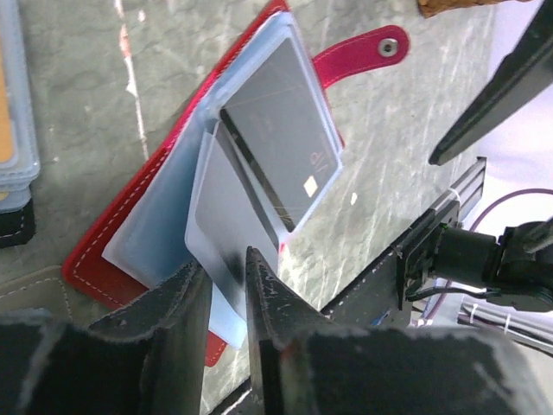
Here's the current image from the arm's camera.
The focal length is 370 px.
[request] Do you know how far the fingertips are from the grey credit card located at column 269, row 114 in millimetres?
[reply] 67
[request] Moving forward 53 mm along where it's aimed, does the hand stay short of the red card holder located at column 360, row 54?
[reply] Yes
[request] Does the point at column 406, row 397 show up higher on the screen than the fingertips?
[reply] No
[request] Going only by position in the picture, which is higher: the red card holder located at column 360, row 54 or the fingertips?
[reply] The red card holder located at column 360, row 54
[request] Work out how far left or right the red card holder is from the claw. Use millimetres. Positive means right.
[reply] +66
